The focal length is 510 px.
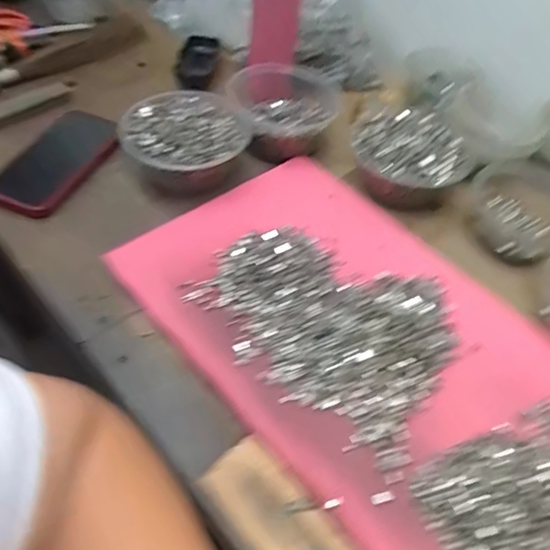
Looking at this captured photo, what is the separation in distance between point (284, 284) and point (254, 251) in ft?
0.16

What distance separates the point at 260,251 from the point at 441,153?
0.23 m

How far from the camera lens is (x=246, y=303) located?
18.18 inches

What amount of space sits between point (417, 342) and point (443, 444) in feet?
0.29

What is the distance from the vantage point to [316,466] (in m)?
0.39

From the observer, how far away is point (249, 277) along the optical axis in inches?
18.73

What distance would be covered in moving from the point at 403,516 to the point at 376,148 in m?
0.37

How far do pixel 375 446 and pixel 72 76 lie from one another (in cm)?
59.8

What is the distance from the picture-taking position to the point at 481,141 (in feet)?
2.11

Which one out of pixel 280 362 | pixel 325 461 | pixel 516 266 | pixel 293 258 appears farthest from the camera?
pixel 516 266

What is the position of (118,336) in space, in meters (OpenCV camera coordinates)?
(-0.139, 0.054, 0.450)

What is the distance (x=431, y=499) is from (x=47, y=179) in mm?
505

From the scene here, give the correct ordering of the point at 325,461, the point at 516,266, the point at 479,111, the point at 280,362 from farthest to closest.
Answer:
the point at 479,111
the point at 516,266
the point at 280,362
the point at 325,461

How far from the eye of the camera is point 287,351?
1.429 ft

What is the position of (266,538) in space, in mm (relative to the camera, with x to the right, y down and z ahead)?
(-6, 188, 360)

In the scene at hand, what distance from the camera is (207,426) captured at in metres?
0.40

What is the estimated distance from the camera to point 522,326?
0.48 metres

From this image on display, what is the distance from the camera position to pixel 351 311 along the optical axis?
0.46 metres

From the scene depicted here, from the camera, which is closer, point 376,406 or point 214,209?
point 376,406

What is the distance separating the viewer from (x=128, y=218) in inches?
22.02

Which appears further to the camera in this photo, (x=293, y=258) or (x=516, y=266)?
(x=516, y=266)

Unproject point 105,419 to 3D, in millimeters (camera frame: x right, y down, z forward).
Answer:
(-107, 92, 320)

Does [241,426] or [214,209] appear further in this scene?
[214,209]
